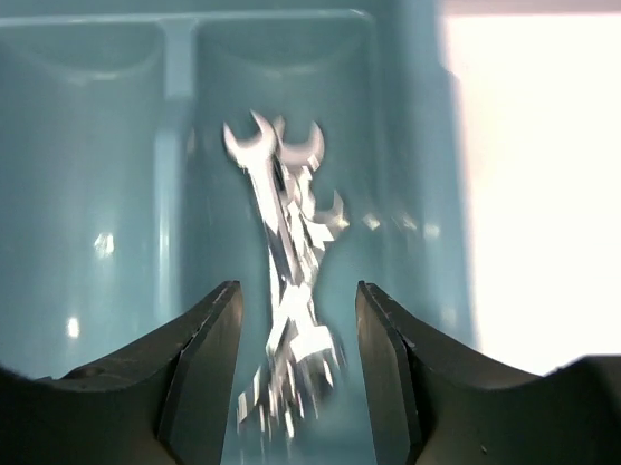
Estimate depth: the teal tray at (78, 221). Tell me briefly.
The depth is 28.4 centimeters.

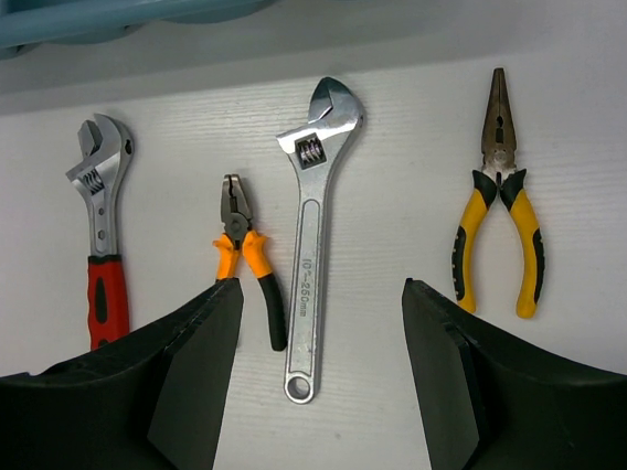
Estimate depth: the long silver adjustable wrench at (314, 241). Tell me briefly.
The depth is 32.4 centimeters.

